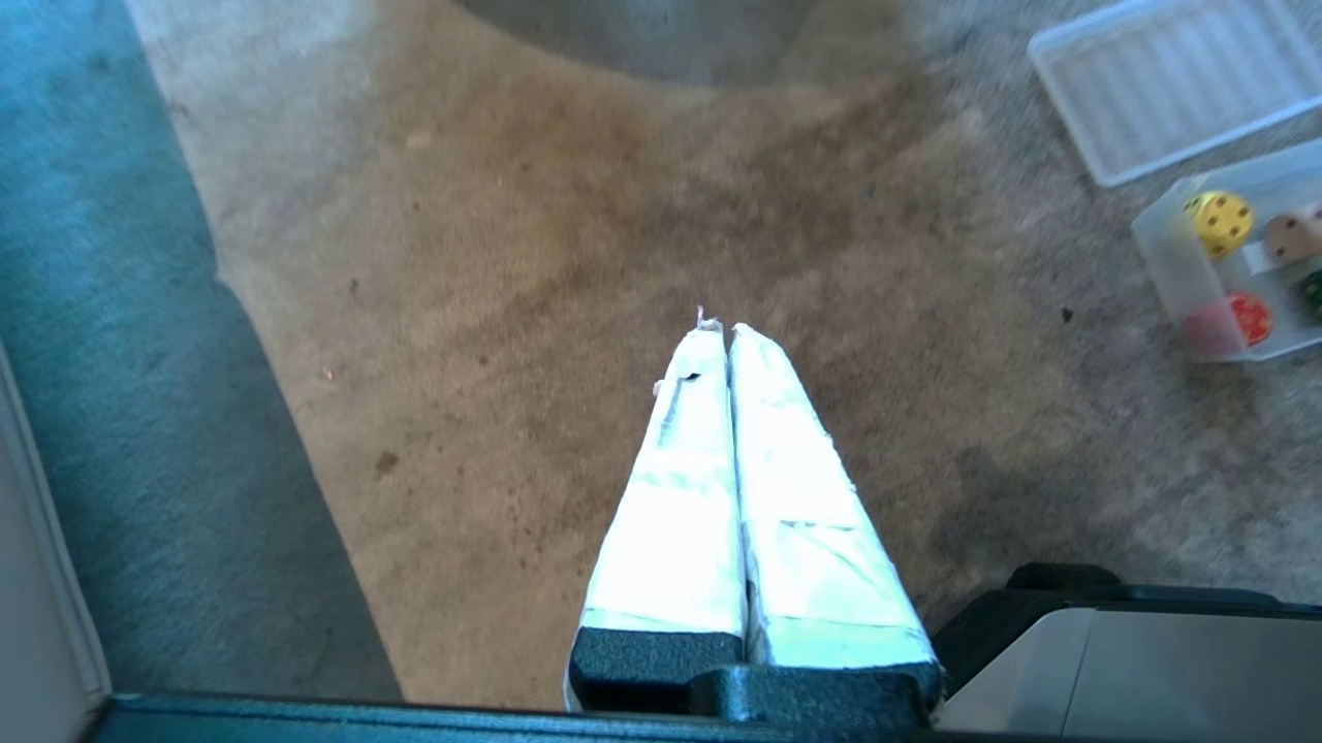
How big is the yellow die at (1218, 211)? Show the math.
True span: about 6.1 cm
Endpoints: (1207, 192), (1239, 248)
Span in the image = sqrt((1239 - 1207)^2 + (248 - 192)^2) = 64 px
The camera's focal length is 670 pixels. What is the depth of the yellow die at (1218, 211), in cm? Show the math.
Distance from the camera = focal length * true span / span in the image = 670 * 6.1 / 64 = 63.9 cm
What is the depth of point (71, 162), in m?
0.729
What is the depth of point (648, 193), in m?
0.711
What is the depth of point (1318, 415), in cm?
66.2
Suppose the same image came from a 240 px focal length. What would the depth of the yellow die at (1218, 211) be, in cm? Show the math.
Distance from the camera = focal length * true span / span in the image = 240 * 6.1 / 64 = 22.9 cm
